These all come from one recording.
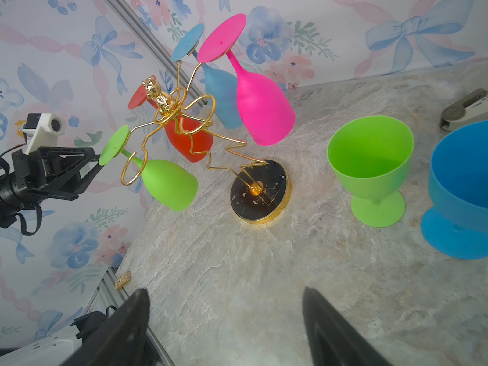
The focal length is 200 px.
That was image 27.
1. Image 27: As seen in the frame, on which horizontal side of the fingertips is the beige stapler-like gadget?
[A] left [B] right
B
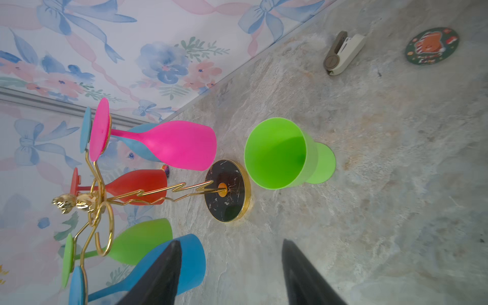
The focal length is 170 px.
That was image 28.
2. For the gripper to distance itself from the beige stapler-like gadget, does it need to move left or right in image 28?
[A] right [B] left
B
